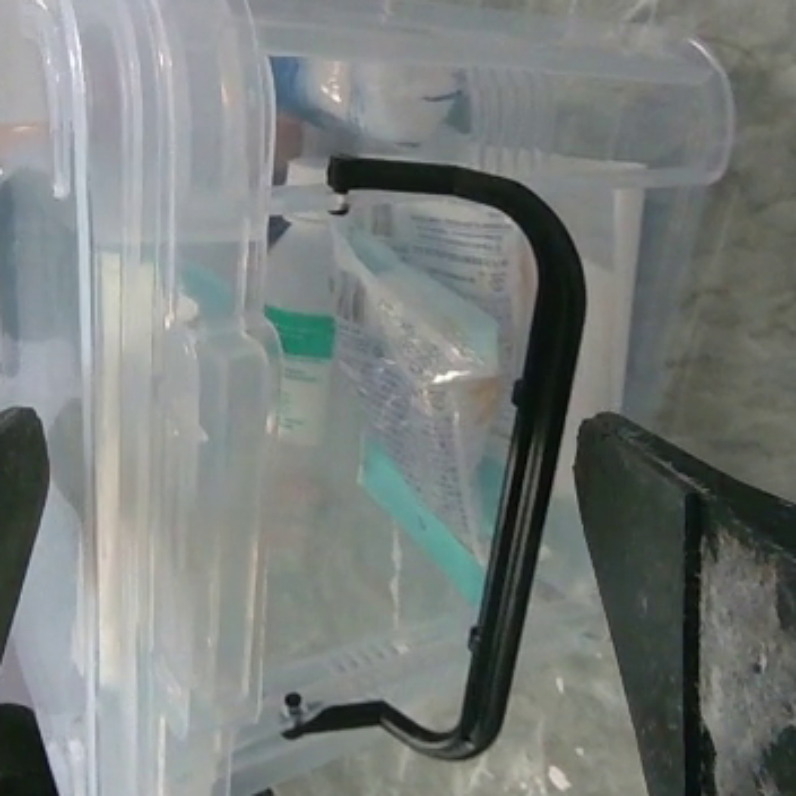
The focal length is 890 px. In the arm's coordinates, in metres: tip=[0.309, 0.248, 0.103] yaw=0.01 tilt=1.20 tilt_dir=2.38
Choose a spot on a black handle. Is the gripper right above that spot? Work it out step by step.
Black handle: at (543, 392)
Going straight down, the gripper lands at: (328, 419)
Error right in the picture ≈ 0.028 m
Error up in the picture ≈ 0.009 m
Picture right, in the arm's axes = (cos(yaw), sin(yaw)) = (cos(0.01), sin(0.01)) = (1.000, 0.010)
Picture up, in the arm's axes = (-sin(yaw), cos(yaw)) = (-0.010, 1.000)
Move = error right · picture right + error up · picture up = 0.028 · (1.000, 0.010) + 0.009 · (-0.010, 1.000) = (0.028, 0.009) m
Target = tip + move = (0.309, 0.248) + (0.028, 0.009) = (0.337, 0.257) m
Length of the move = √(0.028² + 0.009²) = 0.029 m
Lined up (within 0.02 m)? 0.029 ≥ 0.02, so no
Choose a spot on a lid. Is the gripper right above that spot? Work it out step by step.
Lid: at (96, 75)
Going straight down, the gripper lands at: (328, 419)
Error right in the picture ≈ 0.002 m
Error up in the picture ≈ 0.054 m
Picture right, in the arm's axes = (cos(yaw), sin(yaw)) = (cos(0.01), sin(0.01)) = (1.000, 0.010)
Picture up, in the arm's axes = (-sin(yaw), cos(yaw)) = (-0.010, 1.000)
Move = error right · picture right + error up · picture up = 0.002 · (1.000, 0.010) + 0.054 · (-0.010, 1.000) = (0.001, 0.054) m
Target = tip + move = (0.309, 0.248) + (0.001, 0.054) = (0.310, 0.302) m
Length of the move = √(0.001² + 0.054²) = 0.054 m
Lined up (within 0.02 m)? 0.054 ≥ 0.02, so no
